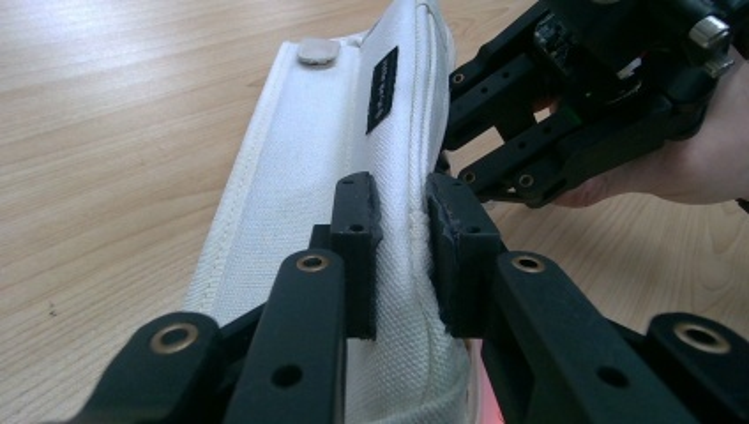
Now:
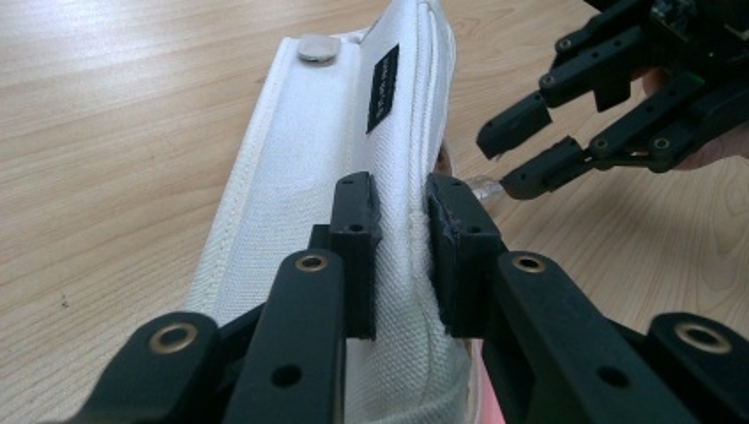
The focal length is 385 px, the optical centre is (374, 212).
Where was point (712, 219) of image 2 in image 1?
[708, 218]
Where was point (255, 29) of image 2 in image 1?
[247, 32]
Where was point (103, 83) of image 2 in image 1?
[93, 89]
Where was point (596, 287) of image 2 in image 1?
[590, 288]
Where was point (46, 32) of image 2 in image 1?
[36, 38]
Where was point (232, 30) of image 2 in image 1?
[223, 34]
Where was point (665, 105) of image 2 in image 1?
moved
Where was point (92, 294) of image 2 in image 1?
[81, 302]
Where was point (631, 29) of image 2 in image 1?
moved
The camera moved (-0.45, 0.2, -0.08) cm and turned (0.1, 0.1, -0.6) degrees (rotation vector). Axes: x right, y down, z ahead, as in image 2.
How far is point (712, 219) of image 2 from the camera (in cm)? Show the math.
Match in image 1: (708, 218)
Lens distortion: small
Without the rotation = (708, 218) rotated by (-0.1, -0.1, 0.6) degrees = (707, 222)
Shift in x = 707 - 712 = -5 px, too small to triangulate
Depth by eye ≈ 29.0 cm
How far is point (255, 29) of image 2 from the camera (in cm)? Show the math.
Match in image 1: (247, 32)
Lens distortion: small
Without the rotation = (247, 32) rotated by (-0.1, -0.1, 0.6) degrees = (248, 31)
Shift in x = 248 - 255 = -7 px, too small to triangulate
Depth by eye ≈ 27.5 cm
